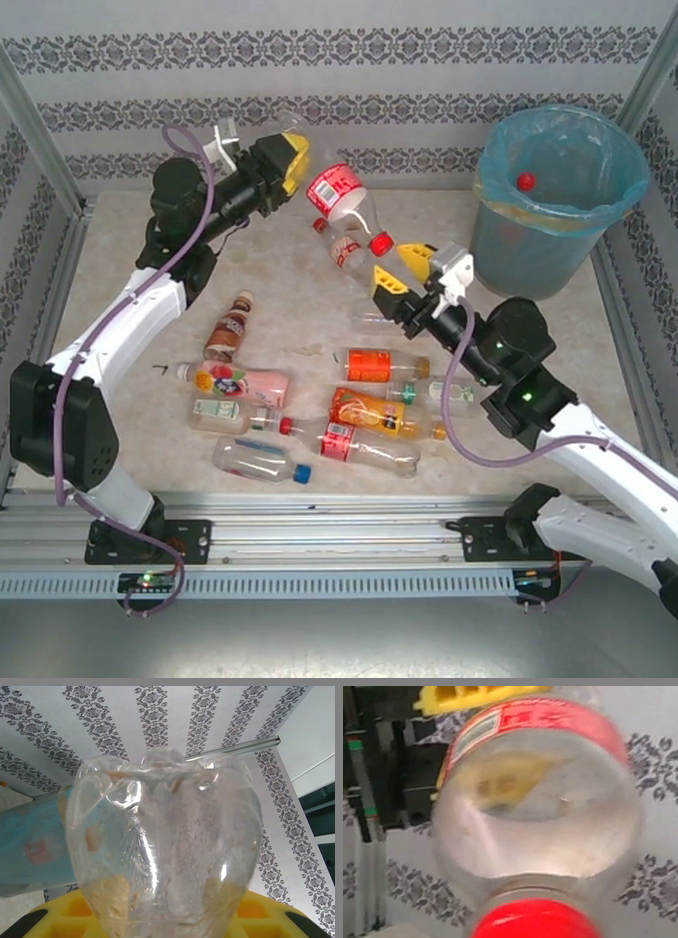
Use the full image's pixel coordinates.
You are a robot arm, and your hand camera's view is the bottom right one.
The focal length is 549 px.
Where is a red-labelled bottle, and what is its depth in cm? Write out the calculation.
Pixel: (535, 796)
Edges: (444, 871), (639, 836)
Size in pixels = √((639 - 444)² + (871 - 836)²) = 198 px
Actual size ≈ 5.6 cm
Depth = focal length · actual size / size in pixels = 549 · 5.6 / 198 = 15.5 cm
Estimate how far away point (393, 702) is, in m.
0.236
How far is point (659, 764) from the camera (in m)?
0.603
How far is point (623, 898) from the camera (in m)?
0.658
